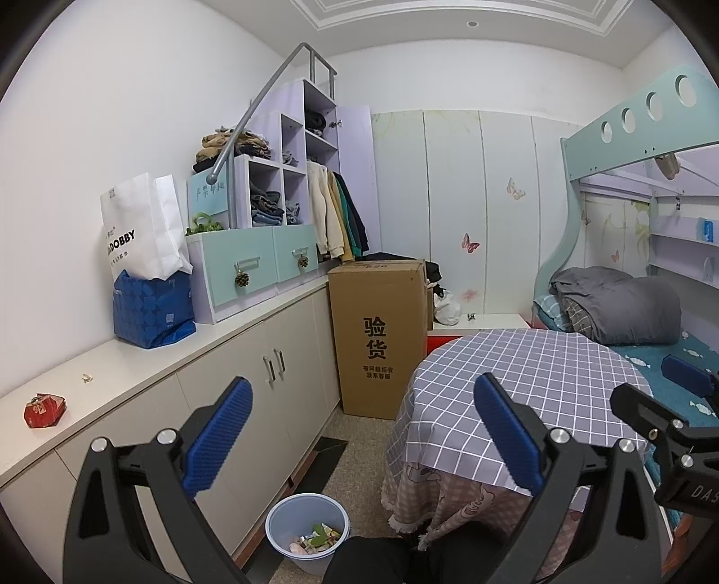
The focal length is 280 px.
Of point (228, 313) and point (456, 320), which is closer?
point (228, 313)

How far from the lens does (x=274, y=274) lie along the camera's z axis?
1.085 meters

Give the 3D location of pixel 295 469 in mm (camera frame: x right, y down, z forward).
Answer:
(-288, 740, 1029)

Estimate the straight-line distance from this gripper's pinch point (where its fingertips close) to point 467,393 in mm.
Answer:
426

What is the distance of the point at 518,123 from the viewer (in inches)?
54.64

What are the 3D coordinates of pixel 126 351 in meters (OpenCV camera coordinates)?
(-0.683, 0.150, 0.580)

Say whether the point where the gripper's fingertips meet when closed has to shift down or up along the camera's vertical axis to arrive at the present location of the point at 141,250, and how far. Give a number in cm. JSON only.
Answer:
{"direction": "up", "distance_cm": 17.0}

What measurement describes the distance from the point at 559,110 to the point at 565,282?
1.277 m

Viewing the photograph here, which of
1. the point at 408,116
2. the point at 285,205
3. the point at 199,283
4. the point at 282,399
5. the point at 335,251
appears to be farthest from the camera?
the point at 408,116

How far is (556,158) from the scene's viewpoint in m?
1.370

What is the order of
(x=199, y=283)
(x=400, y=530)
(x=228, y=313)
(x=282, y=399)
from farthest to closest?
(x=282, y=399)
(x=228, y=313)
(x=199, y=283)
(x=400, y=530)

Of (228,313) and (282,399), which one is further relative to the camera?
(282,399)

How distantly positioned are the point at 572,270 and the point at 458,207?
0.897m

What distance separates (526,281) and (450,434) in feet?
5.478

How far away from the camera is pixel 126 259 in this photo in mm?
569

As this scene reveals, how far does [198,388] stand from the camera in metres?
0.593

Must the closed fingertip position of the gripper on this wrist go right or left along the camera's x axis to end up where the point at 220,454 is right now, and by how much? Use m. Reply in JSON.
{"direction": "left", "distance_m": 0.050}

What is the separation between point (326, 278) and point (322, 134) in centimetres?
103.0

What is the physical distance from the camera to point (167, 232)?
62.1cm

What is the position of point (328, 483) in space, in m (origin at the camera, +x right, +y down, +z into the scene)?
(-0.144, 0.789, 1.003)

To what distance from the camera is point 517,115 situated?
1368 mm

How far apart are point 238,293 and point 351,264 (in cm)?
68.1

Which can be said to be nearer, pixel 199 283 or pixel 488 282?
pixel 199 283

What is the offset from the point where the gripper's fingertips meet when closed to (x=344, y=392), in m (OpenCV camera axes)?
(-0.091, 0.468, 1.327)

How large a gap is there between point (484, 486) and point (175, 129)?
4.959 feet

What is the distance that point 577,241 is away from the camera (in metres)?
1.465

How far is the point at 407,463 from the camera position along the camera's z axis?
45.9 cm
